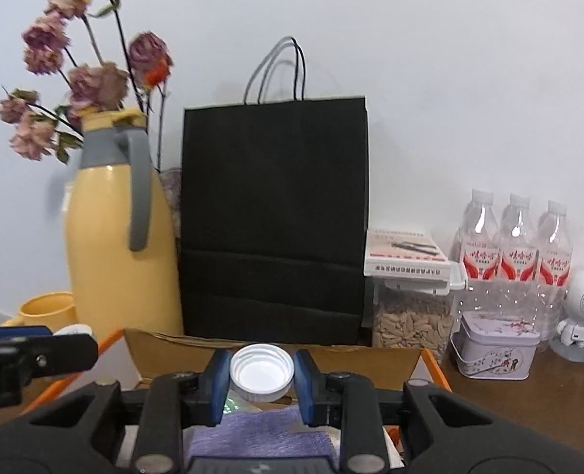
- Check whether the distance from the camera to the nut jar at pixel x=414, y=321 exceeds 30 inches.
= no
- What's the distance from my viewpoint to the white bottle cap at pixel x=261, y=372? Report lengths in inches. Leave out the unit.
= 4.4
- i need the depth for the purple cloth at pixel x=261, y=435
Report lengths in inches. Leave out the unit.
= 8.3
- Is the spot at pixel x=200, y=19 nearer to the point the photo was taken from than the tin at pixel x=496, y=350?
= no
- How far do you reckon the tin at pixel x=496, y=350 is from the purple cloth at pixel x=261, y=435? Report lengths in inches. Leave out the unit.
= 12.6
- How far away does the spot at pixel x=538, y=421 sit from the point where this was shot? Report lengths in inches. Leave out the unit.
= 11.5
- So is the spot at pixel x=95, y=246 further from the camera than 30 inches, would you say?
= no
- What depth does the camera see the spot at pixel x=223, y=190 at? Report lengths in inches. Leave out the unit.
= 18.5
